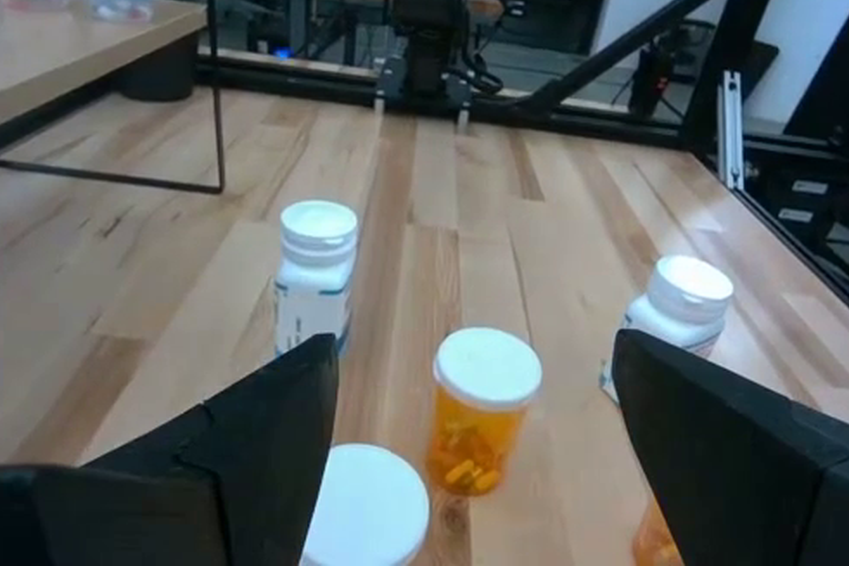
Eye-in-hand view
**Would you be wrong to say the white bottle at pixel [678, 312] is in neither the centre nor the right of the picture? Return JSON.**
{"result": "yes"}

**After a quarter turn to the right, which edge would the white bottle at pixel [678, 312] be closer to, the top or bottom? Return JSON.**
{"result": "bottom"}

